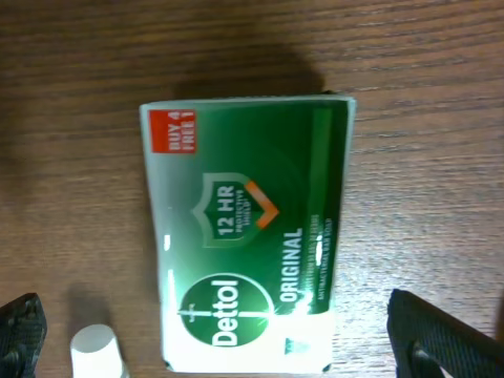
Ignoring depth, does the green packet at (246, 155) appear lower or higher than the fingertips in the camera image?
Higher.

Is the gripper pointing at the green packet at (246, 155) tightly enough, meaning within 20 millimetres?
No.

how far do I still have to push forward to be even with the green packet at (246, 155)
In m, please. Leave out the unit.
0.013

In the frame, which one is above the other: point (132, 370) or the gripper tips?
The gripper tips.

